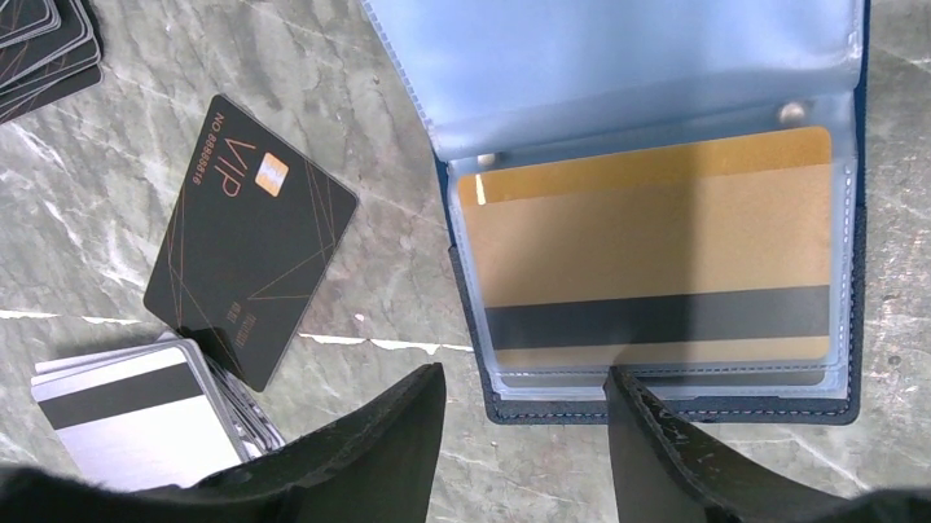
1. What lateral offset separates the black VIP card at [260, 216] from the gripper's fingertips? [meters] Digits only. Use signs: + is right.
-0.084
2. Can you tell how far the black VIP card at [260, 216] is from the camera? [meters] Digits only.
0.173
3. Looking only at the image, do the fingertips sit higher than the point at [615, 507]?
yes
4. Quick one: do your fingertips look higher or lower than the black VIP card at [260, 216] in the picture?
lower
